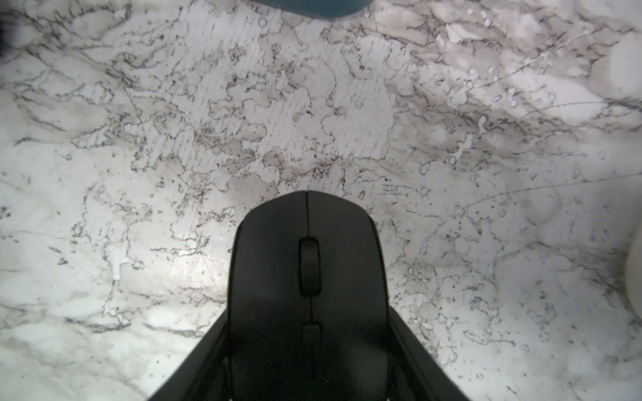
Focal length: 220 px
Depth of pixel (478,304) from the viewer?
0.148 m

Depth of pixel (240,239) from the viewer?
0.074 m

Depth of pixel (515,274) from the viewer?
0.151 m

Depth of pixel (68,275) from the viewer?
0.124 m

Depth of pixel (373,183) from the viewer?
0.141 m

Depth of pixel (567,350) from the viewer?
0.154 m

